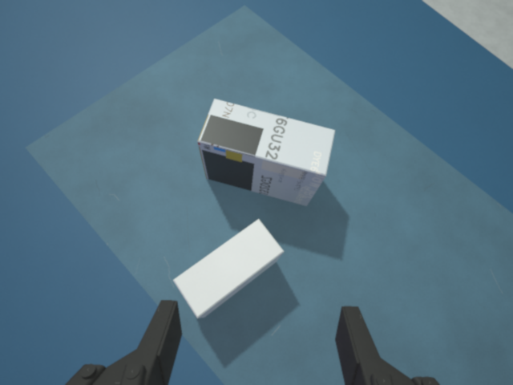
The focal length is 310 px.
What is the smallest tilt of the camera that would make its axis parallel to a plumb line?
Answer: 22 deg.
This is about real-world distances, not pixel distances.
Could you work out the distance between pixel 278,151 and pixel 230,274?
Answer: 0.086 m.
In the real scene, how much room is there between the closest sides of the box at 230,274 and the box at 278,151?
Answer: 0.034 m.
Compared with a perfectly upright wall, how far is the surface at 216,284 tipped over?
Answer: 90 deg.
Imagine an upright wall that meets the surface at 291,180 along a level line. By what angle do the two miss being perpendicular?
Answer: 90 deg.
